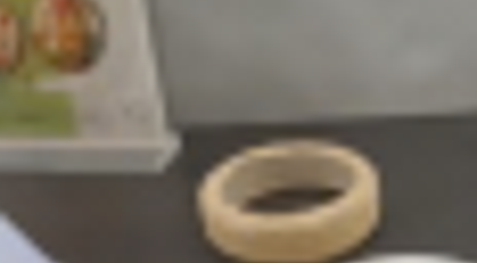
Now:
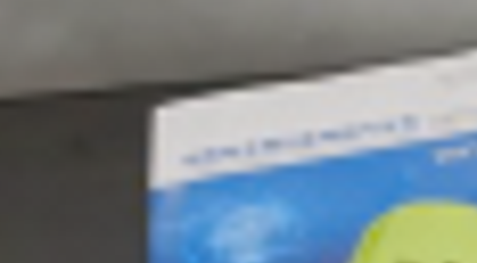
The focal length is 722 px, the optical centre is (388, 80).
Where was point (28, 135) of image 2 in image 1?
[415, 142]
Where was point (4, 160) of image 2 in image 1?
[403, 157]
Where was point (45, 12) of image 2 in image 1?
[432, 38]
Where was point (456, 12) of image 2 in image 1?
out of view
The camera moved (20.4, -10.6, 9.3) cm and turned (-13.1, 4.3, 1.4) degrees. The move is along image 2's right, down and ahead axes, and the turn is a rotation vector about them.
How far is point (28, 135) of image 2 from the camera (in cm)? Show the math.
Same point in image 1: (415, 142)
Lens distortion: too large to triangulate
Depth by eye ≈ 40.8 cm
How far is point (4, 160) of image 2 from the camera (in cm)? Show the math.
Same point in image 1: (403, 157)
Lens distortion: too large to triangulate
Depth by eye ≈ 38.6 cm
